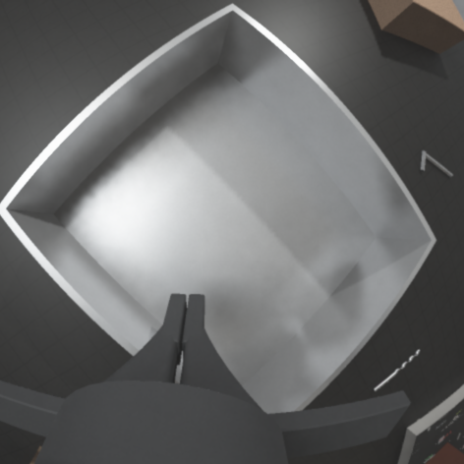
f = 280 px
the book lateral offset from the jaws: right by 0.265 m
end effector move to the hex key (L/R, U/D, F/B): right by 0.201 m, up by 0.072 m and forward by 0.086 m
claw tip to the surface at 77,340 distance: 0.086 m
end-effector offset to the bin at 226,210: right by 0.019 m, up by 0.032 m and forward by 0.049 m
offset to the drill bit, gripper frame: right by 0.166 m, down by 0.099 m and forward by 0.028 m
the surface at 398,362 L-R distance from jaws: right by 0.171 m
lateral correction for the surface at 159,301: left
